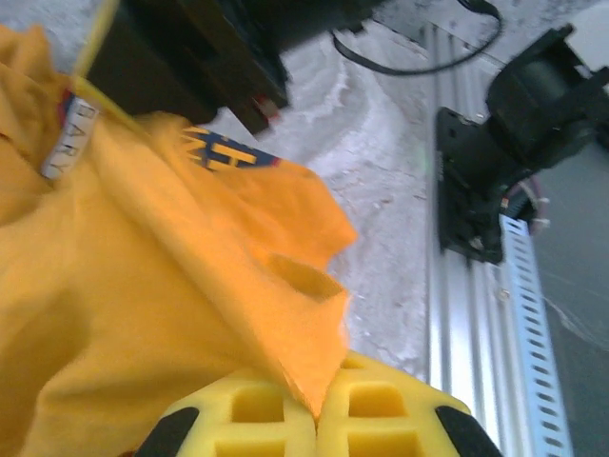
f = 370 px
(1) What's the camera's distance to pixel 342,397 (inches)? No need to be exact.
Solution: 3 in
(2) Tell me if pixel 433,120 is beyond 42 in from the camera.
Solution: No
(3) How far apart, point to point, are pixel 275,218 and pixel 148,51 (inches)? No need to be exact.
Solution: 6 in
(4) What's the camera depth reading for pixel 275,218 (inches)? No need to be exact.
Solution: 10 in
